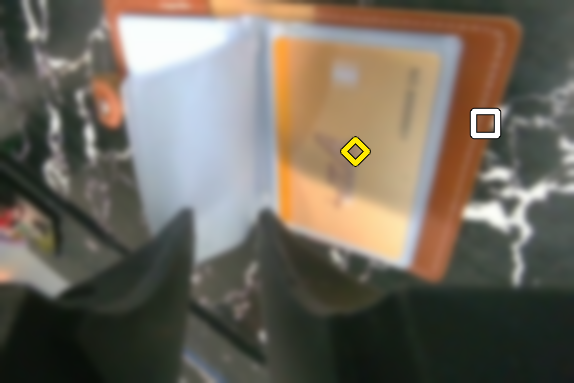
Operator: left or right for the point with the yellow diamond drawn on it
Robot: To reach the point with the yellow diamond drawn on it, the hand has to go right.
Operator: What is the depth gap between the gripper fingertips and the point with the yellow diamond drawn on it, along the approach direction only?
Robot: Counting only the direction the gripper points, the point with the yellow diamond drawn on it is ahead of the jaw tips by 1.5 centimeters.
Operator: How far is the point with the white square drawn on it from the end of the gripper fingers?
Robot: The gap from the gripper tips to the point with the white square drawn on it is around 9.0 centimeters.
